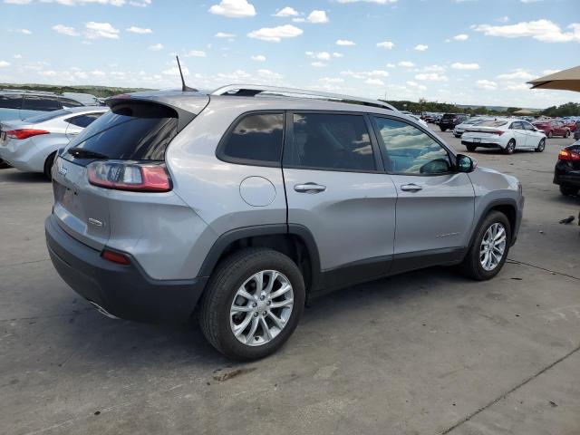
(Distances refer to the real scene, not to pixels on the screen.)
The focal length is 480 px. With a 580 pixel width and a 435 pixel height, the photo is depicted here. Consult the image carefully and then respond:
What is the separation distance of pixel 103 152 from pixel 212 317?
3.94 ft

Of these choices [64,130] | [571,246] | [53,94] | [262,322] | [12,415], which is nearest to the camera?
[12,415]

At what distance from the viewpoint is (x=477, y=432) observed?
8.43ft

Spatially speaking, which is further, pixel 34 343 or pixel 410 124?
pixel 410 124

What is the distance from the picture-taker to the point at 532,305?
4312 mm

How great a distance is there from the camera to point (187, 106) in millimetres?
2955

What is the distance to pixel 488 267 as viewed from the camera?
16.0ft

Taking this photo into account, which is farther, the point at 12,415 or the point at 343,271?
the point at 343,271

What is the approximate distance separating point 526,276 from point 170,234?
3.99 meters

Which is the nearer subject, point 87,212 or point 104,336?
point 87,212

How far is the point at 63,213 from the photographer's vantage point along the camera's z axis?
10.6ft

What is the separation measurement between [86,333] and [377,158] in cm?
253

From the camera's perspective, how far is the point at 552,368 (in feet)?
10.7

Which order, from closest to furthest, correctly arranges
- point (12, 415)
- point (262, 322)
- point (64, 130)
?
point (12, 415) < point (262, 322) < point (64, 130)

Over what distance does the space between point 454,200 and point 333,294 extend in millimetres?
1374

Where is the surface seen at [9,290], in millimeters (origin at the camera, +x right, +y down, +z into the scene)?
(-2443, 635, 4215)

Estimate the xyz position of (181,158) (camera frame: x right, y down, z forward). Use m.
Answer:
(-0.63, -0.34, 2.80)

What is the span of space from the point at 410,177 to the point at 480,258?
4.72 feet

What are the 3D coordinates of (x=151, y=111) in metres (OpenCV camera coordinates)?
(-0.87, -0.66, 3.03)

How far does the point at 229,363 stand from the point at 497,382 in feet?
5.62

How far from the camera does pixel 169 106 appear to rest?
295 centimetres

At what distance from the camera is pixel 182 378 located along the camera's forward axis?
2.99 meters

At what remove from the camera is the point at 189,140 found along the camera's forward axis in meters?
2.87
